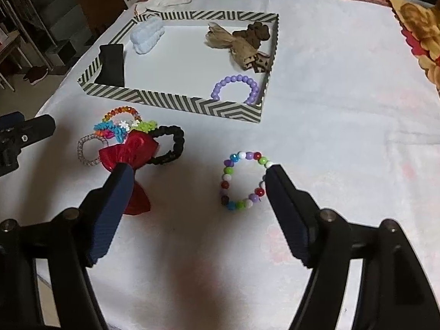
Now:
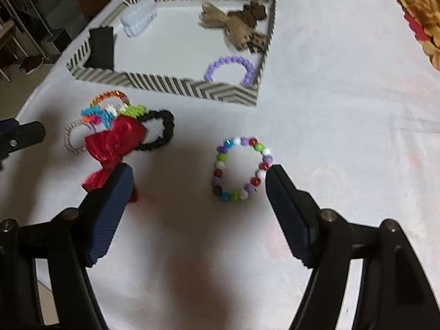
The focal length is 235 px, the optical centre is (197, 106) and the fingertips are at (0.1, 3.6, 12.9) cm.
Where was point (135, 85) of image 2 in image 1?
[145, 102]
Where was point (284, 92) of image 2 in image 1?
[286, 109]
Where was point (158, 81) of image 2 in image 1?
[169, 98]
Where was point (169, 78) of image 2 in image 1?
[179, 96]
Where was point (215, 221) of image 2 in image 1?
[220, 227]
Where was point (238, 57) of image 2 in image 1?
[243, 76]
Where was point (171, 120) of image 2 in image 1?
[181, 136]
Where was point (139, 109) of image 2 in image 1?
[151, 125]
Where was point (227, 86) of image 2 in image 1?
[233, 104]
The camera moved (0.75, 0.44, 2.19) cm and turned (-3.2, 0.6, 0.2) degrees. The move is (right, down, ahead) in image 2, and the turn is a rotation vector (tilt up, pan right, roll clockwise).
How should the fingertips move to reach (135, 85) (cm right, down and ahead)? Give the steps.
Same point in image 1: (145, 102)
Lens distortion: small
Without the rotation = (145, 102) rotated by (3.2, -0.6, -0.2) degrees = (142, 89)
Parallax in x = 142 - 135 = 7 px, too small to triangulate
Depth by eye ≈ 33.1 cm
Right of the camera ≈ -9.0 cm
Down from the camera ≈ -3.0 cm
Offset = (right, down, depth) - fingertips = (-9.0, -3.0, 33.1) - (0.1, 3.6, 12.9) = (-9.1, -6.6, 20.2) cm
Would the fingertips close on that exact spot? no
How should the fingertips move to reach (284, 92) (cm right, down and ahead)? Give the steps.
Same point in image 1: (286, 109)
Lens distortion: small
Without the rotation = (286, 109) rotated by (3.2, -0.6, -0.2) degrees = (283, 96)
Parallax in y = 96 - 92 = 4 px, too small to triangulate
Depth by eye ≈ 28.0 cm
Right of the camera ≈ 10.9 cm
Down from the camera ≈ -1.7 cm
Offset = (right, down, depth) - fingertips = (10.9, -1.7, 28.0) - (0.1, 3.6, 12.9) = (10.8, -5.3, 15.1) cm
Would the fingertips close on that exact spot? no
